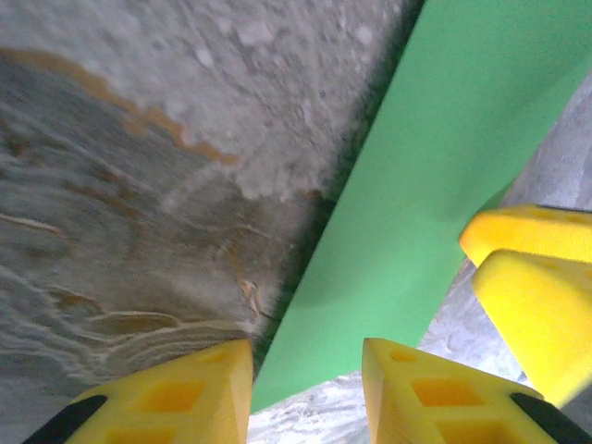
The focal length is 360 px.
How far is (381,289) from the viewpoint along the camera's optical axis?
122mm

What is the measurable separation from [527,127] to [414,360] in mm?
99

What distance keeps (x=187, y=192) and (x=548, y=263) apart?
9.8cm

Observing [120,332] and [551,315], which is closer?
[120,332]

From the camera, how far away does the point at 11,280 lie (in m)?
0.052

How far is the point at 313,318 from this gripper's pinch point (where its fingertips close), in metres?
0.015

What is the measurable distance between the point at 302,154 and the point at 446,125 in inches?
1.84

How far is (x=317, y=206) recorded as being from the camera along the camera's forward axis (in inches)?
3.28

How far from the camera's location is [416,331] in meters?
0.165

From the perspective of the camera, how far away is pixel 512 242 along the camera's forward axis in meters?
0.130

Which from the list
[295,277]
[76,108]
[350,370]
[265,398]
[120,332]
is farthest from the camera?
[350,370]

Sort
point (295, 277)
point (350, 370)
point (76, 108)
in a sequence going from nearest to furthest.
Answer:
point (76, 108) → point (295, 277) → point (350, 370)

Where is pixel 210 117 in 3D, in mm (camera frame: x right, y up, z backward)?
(-14, 17, -57)

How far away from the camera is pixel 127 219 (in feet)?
0.189

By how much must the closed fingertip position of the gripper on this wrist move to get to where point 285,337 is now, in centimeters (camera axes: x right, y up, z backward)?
(-0.6, 0.3, -0.9)

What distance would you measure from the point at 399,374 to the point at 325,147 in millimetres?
47

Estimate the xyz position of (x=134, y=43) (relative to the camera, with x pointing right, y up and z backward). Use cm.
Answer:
(-2.1, 2.3, -4.6)

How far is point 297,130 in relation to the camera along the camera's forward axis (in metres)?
0.069

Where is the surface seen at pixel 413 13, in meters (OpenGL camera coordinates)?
(0.022, 0.041, -0.071)

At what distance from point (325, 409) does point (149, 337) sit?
0.103 m

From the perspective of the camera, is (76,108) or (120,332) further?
(120,332)

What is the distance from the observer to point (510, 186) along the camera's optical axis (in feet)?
0.481

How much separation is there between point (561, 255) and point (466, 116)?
0.071 meters

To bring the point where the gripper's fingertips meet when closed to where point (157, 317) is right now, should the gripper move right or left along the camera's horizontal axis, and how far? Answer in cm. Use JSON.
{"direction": "left", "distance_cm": 3.0}

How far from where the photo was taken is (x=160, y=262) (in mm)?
65

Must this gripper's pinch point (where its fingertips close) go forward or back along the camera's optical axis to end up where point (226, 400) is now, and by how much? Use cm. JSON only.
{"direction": "back", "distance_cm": 2.7}

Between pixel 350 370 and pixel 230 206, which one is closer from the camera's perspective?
pixel 230 206
